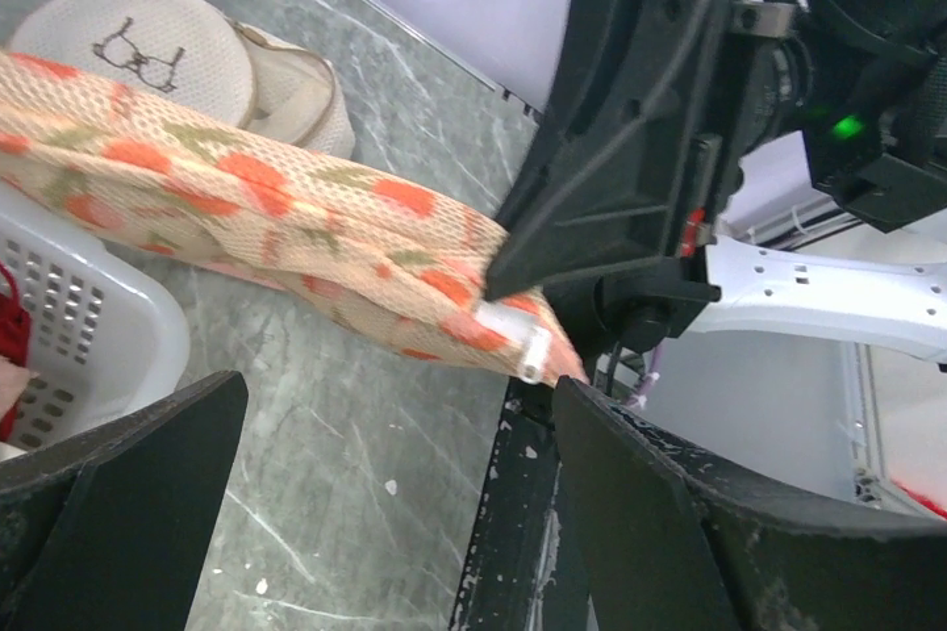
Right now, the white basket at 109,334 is 20.9 centimeters from the gripper tips.
